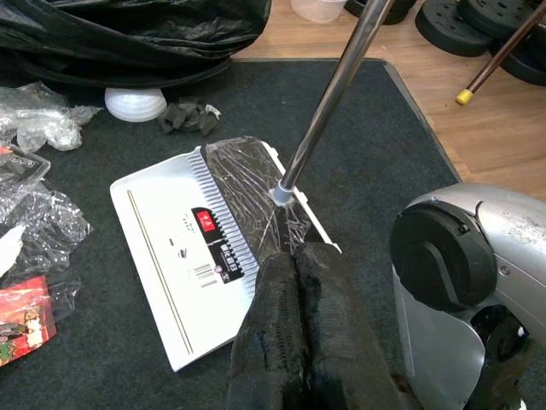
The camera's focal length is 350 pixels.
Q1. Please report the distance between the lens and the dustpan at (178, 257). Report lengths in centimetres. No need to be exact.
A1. 47

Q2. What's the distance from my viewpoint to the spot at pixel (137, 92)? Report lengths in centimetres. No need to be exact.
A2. 55

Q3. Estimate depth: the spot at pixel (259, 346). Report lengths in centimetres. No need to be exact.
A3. 7

